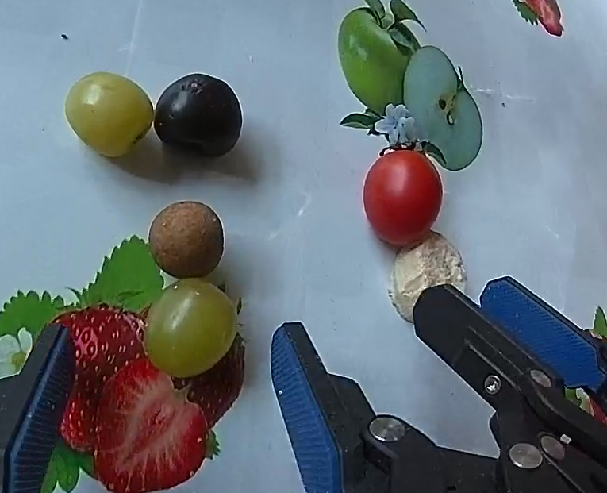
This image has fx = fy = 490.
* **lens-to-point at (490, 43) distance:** 10.2 in
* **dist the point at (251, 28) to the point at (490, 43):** 6.4 in
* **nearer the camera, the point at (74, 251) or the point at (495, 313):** the point at (74, 251)
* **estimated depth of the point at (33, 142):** 5.1 in
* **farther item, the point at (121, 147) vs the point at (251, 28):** the point at (251, 28)
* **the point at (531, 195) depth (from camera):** 9.6 in
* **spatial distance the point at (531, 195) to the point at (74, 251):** 8.8 in
